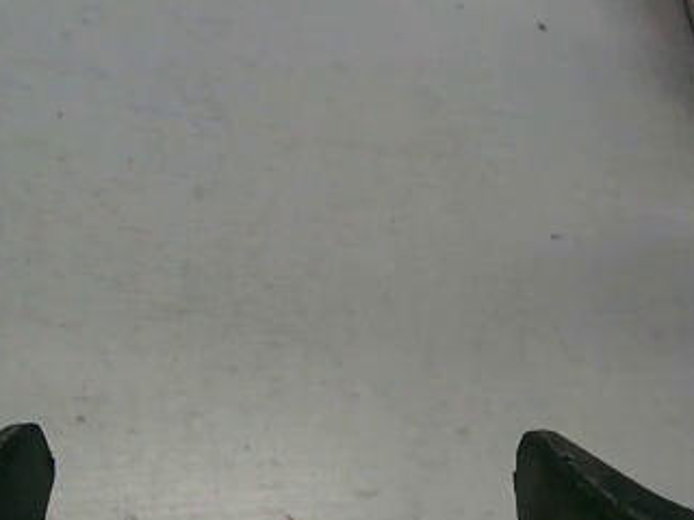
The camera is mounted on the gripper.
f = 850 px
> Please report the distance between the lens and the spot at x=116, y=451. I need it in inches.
12.9 inches
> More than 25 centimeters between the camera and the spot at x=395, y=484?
yes
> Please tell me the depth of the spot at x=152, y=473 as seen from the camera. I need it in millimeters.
330 millimeters
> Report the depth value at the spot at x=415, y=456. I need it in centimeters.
37.9 centimeters
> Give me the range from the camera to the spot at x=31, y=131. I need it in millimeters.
371 millimeters
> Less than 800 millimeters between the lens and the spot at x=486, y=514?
yes
